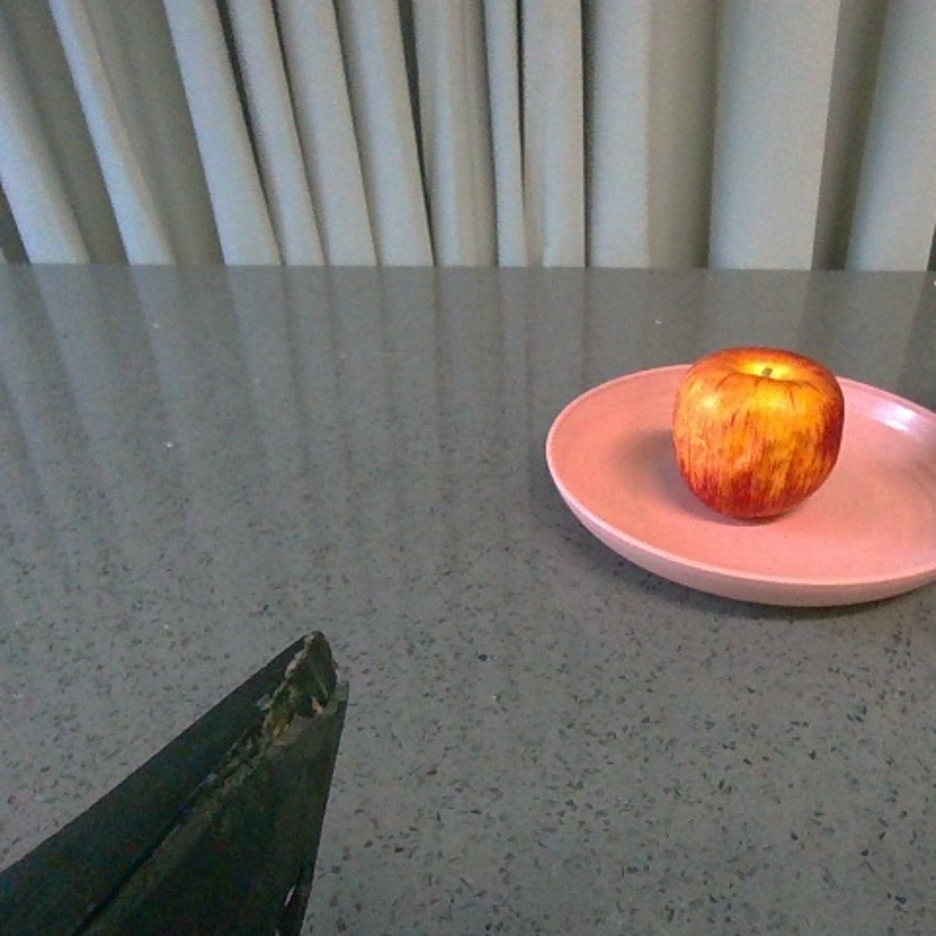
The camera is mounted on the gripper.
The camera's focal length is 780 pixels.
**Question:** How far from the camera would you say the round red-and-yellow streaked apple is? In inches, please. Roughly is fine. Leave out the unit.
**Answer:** 12

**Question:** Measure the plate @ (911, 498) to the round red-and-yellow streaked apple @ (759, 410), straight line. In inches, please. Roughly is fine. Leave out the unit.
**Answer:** 4

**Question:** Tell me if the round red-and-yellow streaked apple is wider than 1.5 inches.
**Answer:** yes

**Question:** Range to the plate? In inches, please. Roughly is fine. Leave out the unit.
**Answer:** 14

